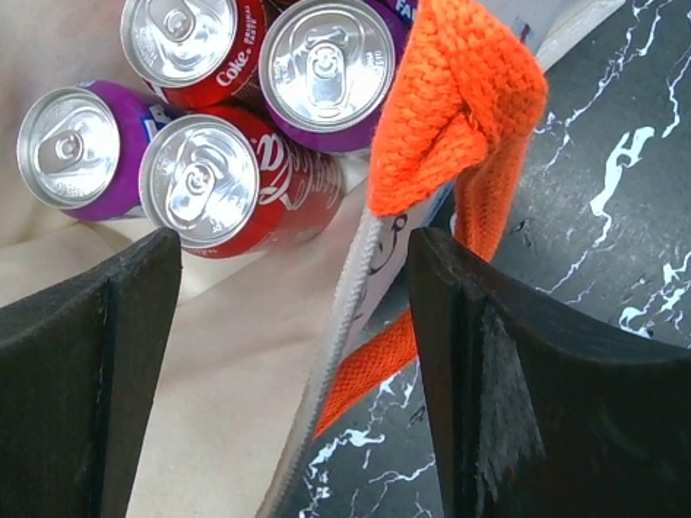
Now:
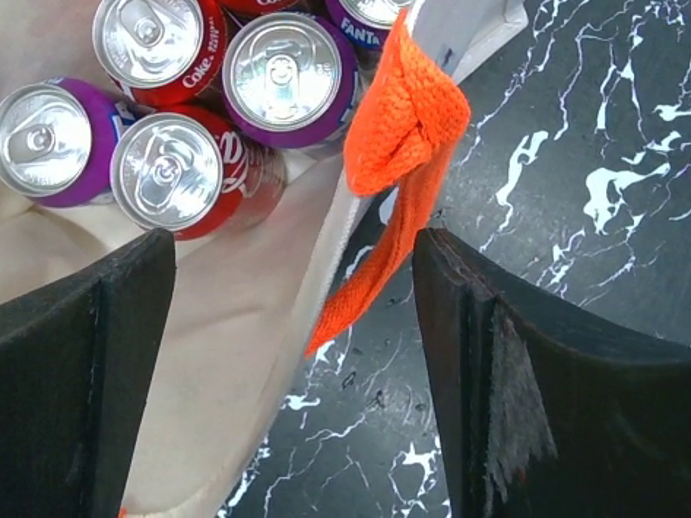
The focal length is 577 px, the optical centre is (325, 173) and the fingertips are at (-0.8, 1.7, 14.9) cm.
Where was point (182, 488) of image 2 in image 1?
out of view
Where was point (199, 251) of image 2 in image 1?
[250, 268]
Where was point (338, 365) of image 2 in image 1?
[405, 398]
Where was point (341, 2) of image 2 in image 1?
out of view
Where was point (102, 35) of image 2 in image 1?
[132, 32]
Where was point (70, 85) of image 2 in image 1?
[102, 88]
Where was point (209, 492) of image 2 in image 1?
out of view
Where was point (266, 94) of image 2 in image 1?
[308, 89]
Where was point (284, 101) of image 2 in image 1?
[328, 97]
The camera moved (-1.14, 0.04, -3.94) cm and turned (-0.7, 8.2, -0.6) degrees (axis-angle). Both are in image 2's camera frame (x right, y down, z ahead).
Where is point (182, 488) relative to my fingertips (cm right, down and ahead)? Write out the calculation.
Same point in image 1: out of view, so can't triangulate
Depth by eye ≈ 17.8 cm
Right of the camera = (x − centre x) × depth / focal length = (182 − 325) × 17.8 / 577 = -4.4 cm
Down from the camera = (y − centre y) × depth / focal length = (488 − 173) × 17.8 / 577 = 9.7 cm
Offset = (right, down, depth) − fingertips = (-4.4, 9.7, 17.8) − (-0.8, 1.7, 14.9) = (-3.6, 8.0, 2.9) cm
Would the fingertips close on that exact spot? no
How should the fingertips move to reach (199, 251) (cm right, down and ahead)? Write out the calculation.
Same point in image 1: (250, 268)
Lens distortion: small
Corrected for the turn = (250, 268) rotated by (0.7, -8.2, 0.6) degrees = (163, 262)
Shift in x = 163 − 199 = -36 px
Pixels from centre = 163 − 325 = -162 px
Depth = (focal length × move right − pixels from centre × move ahead) / shift = (577 × (-1.14) − (-162) × (-3.94)) / (-36) = (-657.78 − 638.28) / (-36) = -1296.06 / (-36) = 36.0 cm
Right of the camera = (x − centre x) × depth / focal length = (199 − 325) × 36.0 / 577 = -7.9 cm
Down from the camera = (y − centre y) × depth / focal length = (251 − 173) × 36.0 / 577 = 4.9 cm
Offset = (right, down, depth) − fingertips = (-7.9, 4.9, 36.0) − (-0.8, 1.7, 14.9) = (-7.1, 3.2, 21.1) cm
Would the fingertips close on that exact spot? no
